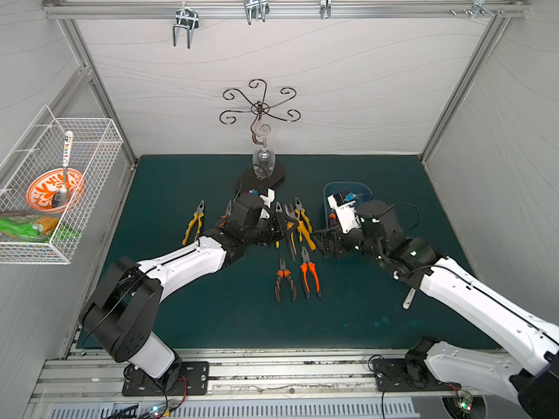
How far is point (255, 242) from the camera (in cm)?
73.7
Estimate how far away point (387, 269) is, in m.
0.563
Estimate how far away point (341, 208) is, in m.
0.695
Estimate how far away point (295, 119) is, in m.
0.886
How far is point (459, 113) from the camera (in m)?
1.081
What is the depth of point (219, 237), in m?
0.668
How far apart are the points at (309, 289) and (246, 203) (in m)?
0.374
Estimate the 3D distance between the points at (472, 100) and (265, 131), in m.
0.709
